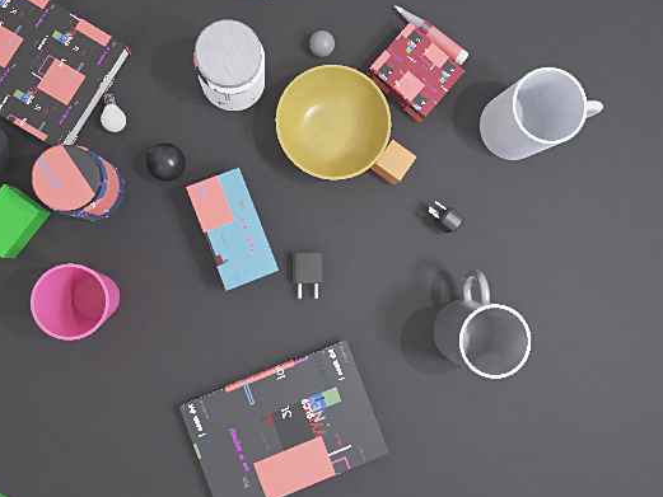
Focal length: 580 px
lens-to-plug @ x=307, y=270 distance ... 66.0 centimetres.
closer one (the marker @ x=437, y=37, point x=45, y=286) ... Point x=45, y=286.
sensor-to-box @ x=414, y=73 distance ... 67.1 centimetres.
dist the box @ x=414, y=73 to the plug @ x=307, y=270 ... 25.8 centimetres.
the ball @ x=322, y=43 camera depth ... 65.9 centimetres.
